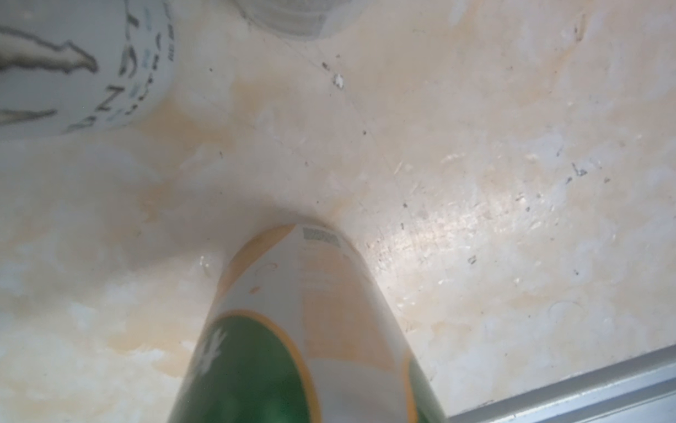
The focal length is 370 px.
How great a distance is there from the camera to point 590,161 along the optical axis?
162 mm

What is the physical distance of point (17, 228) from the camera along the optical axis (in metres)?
0.134

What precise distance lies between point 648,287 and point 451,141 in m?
0.117

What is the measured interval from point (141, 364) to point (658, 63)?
23.9cm

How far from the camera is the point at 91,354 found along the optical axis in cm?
15.1

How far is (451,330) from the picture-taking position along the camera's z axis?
0.174m

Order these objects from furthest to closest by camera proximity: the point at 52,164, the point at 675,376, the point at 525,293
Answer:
the point at 675,376
the point at 525,293
the point at 52,164

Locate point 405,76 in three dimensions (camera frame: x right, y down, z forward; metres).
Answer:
(0.024, -0.046, 0.142)

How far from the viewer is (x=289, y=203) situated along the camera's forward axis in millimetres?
148

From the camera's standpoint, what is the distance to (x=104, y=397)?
0.157 m

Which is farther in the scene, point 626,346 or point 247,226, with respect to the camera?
point 626,346

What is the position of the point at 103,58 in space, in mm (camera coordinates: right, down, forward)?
(-51, -31, 76)

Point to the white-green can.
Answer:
(291, 338)

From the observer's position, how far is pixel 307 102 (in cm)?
13.9

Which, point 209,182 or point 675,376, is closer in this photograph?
point 209,182

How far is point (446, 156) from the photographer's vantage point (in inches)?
6.01

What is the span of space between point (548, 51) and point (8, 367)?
0.832 ft

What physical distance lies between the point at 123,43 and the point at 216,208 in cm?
7.0
